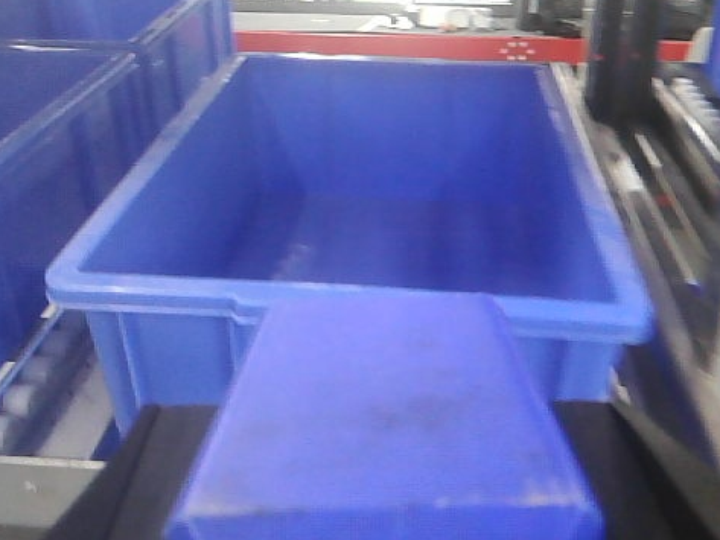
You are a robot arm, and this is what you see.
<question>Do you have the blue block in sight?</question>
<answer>yes</answer>
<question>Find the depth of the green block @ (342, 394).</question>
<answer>green block not visible</answer>
